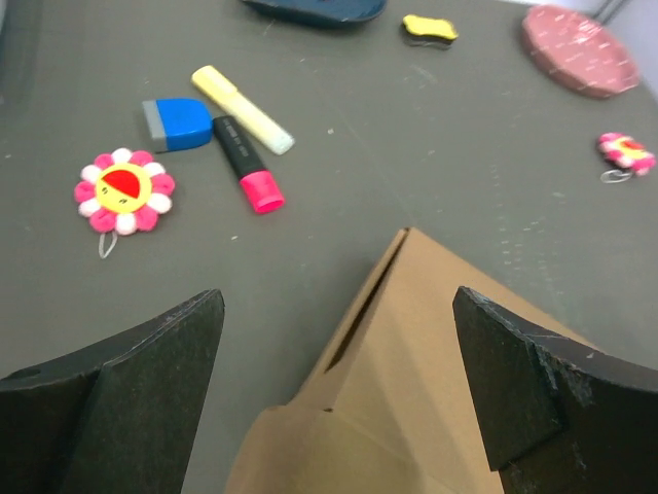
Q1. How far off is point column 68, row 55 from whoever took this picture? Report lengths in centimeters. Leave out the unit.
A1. 36.7

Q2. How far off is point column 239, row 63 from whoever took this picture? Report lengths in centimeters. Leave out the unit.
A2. 42.2

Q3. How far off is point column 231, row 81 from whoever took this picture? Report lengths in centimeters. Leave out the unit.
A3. 40.7

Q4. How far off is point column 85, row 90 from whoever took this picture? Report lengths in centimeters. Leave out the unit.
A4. 35.4

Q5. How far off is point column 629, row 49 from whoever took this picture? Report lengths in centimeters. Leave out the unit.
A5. 73.2

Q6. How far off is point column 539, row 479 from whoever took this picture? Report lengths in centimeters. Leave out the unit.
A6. 8.7

